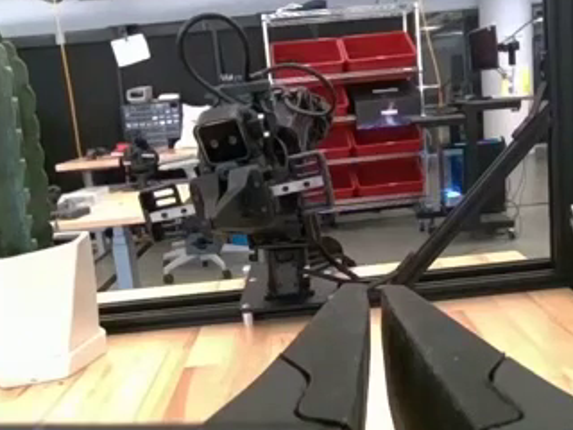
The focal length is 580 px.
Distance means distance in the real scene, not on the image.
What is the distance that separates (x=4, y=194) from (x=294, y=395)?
633 millimetres

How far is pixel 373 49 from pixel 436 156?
2.890 ft

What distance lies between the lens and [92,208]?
2129 mm

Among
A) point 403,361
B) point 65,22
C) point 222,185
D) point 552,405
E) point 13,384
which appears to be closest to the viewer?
point 552,405

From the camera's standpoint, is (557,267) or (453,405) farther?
(557,267)

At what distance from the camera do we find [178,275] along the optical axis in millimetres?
3736

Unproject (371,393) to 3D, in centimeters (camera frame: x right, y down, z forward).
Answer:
(7.9, 16.4, 52.9)

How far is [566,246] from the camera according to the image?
0.714 m

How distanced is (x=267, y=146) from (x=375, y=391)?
0.262 m

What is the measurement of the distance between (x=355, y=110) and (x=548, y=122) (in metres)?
3.492

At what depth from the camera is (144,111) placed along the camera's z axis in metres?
4.215

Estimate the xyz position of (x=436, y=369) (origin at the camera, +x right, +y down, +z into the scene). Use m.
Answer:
(0.019, 0.019, 0.071)

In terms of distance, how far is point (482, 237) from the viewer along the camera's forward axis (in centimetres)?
375.6

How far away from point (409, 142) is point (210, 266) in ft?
5.469

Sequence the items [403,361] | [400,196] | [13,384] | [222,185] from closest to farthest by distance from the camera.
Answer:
[403,361] < [222,185] < [13,384] < [400,196]

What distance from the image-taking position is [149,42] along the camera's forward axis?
4.529 metres

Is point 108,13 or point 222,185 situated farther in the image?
point 108,13

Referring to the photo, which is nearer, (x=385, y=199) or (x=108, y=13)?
(x=385, y=199)

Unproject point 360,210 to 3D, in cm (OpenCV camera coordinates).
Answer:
(56.1, -3.3, 431.0)

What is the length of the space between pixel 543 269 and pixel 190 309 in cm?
46.9

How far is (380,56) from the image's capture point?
4.050 meters

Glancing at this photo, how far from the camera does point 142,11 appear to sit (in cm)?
483.8

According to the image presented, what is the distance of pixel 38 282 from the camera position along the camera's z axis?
61.5 centimetres
